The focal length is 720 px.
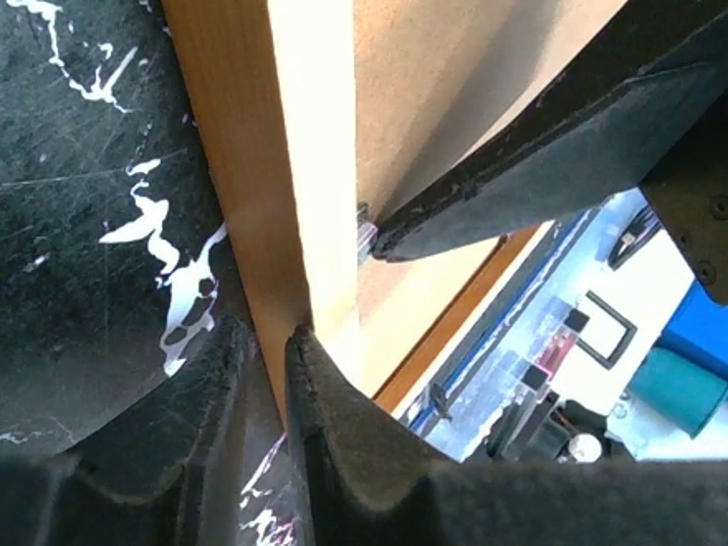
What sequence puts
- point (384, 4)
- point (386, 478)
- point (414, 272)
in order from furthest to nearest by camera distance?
point (414, 272) > point (384, 4) > point (386, 478)

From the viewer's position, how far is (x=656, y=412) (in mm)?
2544

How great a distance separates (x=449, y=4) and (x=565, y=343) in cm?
94.2

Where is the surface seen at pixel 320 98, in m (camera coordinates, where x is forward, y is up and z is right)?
(0.095, 0.023, -0.006)

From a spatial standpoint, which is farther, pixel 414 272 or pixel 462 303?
pixel 462 303

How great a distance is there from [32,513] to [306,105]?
7.0 cm

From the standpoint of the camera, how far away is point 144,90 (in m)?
0.10

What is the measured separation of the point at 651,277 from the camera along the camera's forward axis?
2.51 metres

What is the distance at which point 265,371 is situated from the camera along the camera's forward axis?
0.19 m

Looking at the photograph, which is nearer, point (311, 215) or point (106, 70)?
point (106, 70)

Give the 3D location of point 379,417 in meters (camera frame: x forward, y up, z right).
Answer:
(0.094, -0.019, 0.002)

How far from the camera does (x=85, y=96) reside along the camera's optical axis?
0.09 m

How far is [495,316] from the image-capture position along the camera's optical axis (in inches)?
18.75

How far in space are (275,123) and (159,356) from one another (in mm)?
66

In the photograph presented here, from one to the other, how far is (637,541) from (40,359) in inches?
3.85

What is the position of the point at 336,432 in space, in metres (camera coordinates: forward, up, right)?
(0.088, -0.019, -0.004)

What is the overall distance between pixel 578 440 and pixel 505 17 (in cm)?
118.9

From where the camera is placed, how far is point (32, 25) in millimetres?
74

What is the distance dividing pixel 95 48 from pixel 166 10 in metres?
0.01

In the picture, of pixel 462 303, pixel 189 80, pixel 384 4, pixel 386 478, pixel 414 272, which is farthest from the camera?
pixel 462 303

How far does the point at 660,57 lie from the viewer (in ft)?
0.46

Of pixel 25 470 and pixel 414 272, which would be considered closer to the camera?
pixel 25 470

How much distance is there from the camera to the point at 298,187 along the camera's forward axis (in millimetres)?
104
